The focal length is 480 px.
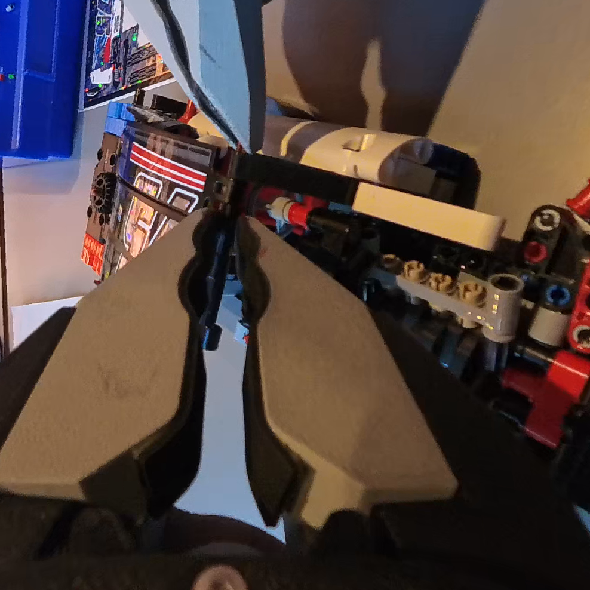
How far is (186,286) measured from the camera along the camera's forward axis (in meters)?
0.099

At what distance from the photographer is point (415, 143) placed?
0.449ft

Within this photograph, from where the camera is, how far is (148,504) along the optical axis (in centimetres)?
7.1

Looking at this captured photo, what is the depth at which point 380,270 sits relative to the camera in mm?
135

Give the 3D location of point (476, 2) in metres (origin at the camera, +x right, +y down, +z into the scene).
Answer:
(0.058, -0.098, 0.163)

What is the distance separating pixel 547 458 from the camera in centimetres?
12.0

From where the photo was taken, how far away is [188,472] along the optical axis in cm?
7.8

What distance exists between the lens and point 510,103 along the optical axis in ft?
0.520

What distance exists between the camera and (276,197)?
143 mm

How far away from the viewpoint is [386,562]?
57 millimetres
